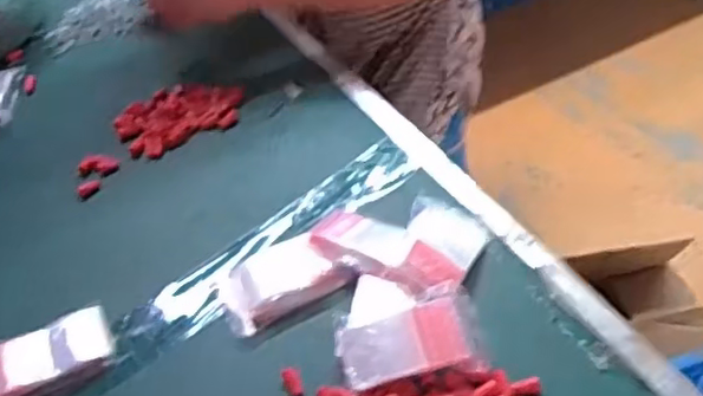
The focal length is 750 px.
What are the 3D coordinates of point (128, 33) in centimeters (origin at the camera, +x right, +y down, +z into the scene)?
(-29.2, -21.6, 95.6)

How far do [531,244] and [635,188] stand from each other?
116.6 centimetres

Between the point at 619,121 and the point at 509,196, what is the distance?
319 millimetres

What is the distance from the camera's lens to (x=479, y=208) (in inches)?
28.11

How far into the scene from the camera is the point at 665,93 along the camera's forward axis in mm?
1922

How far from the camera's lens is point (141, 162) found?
2.652 feet

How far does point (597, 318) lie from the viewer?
0.626 metres

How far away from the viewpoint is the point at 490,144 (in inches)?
68.76

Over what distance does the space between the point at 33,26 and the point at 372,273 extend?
627 millimetres

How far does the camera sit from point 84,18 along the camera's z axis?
971 mm

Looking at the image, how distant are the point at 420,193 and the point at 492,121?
1.080 m

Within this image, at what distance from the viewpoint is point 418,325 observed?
0.603 meters

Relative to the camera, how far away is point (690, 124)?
6.094 ft

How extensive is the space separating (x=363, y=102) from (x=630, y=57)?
1370 mm

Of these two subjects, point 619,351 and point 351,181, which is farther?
point 351,181

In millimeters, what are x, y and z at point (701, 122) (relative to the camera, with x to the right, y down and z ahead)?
(857, -189, 1867)

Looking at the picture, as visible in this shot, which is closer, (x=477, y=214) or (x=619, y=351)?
(x=619, y=351)

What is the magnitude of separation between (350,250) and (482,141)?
1109mm

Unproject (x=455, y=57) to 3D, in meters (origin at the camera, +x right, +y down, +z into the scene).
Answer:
(0.155, -0.213, 1.121)

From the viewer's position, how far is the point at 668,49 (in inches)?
80.76
